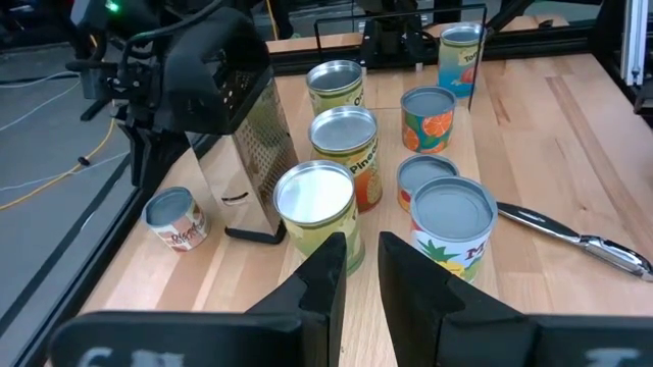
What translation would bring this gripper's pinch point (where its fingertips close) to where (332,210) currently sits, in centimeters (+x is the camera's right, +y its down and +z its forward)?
(-0.8, -0.1, 14.9)

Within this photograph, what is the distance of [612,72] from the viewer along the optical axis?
537 millimetres

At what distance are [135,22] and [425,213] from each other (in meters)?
0.335

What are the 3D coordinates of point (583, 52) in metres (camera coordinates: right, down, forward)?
(0.456, -0.242, 0.587)

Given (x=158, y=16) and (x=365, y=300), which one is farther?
(x=158, y=16)

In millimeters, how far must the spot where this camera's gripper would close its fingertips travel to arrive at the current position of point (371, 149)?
213

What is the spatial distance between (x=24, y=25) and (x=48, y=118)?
1618 mm

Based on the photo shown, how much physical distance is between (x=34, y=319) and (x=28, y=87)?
2.831 m

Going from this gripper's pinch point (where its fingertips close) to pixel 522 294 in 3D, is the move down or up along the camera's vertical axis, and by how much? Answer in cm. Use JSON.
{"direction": "down", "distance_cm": 8.8}

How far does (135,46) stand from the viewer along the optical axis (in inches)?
12.94

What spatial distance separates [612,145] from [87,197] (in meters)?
2.298

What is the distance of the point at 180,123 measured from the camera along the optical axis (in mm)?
294

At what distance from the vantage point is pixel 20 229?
5.883ft

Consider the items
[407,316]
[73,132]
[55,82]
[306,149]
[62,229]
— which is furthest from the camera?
[55,82]

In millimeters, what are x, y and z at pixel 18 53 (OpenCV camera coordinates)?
(-3550, -1528, 3750)

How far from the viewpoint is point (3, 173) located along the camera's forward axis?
7.202 feet

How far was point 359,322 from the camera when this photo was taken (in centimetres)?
29.2

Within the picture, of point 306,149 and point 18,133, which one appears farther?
point 18,133

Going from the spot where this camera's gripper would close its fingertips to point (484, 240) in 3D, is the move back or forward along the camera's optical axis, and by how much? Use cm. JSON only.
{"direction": "forward", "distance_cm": 13.5}

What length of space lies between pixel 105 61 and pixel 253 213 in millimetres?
217

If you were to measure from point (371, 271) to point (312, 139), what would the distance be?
0.141m

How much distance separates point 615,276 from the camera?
32.4 centimetres

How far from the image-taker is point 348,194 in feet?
0.870

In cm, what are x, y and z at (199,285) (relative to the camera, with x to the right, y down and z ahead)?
(-15.5, 11.9, 39.4)

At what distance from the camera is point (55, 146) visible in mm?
2321

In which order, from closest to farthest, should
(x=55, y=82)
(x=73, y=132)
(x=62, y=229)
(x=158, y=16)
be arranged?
1. (x=158, y=16)
2. (x=62, y=229)
3. (x=73, y=132)
4. (x=55, y=82)
